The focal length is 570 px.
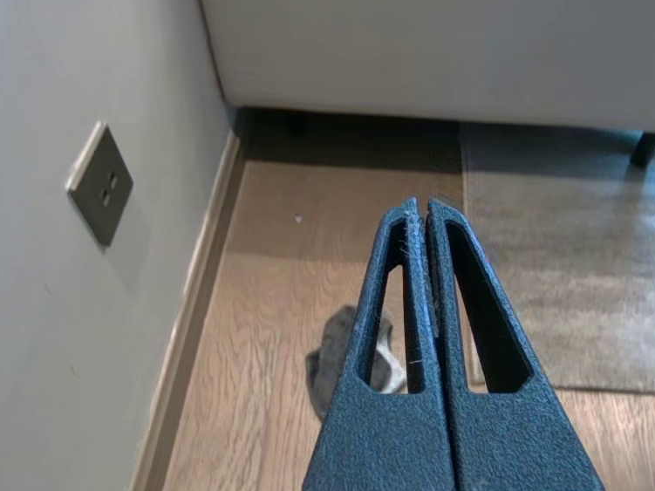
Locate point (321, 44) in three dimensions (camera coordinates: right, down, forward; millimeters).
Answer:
(-8, -287, 825)

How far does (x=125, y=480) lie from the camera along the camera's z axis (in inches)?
26.06

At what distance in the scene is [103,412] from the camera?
58.9 cm

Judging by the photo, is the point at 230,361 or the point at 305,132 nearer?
the point at 230,361

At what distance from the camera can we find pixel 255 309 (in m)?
0.881

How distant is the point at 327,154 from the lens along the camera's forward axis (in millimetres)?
1067

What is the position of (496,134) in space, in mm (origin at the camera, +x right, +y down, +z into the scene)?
(324, -212, 1077)

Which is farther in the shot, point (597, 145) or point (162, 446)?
point (597, 145)

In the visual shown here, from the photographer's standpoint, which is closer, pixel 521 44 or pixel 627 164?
pixel 521 44

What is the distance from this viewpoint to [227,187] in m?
0.965

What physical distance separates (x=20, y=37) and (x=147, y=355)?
39.0 cm

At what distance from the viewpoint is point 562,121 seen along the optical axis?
2.908ft

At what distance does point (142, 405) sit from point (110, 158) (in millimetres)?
306

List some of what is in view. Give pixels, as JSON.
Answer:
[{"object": "cloth", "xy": [335, 356]}]

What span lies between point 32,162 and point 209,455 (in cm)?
46.5

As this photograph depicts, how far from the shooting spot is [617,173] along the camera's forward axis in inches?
40.04

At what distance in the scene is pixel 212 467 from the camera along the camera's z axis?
74.8 cm

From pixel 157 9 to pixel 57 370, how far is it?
0.408m
